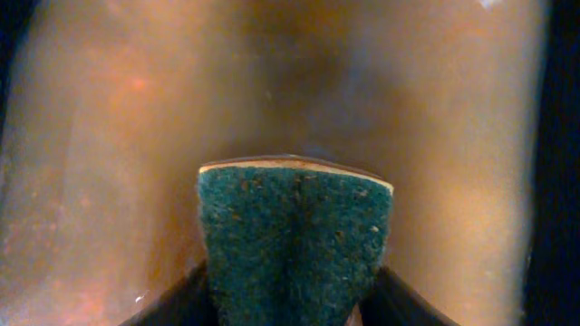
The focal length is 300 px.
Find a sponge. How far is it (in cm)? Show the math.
Position in the image: (294, 209)
Edges: (206, 240), (384, 240)
Span in the image = 384 - 206 = 178 px
Real span ≈ 4.3 cm
Depth = focal length · real span / span in the image = 300 · 4.3 / 178 = 7.2 cm
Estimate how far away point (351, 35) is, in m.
0.10
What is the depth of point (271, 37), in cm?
10.2
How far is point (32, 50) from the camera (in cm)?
9.1
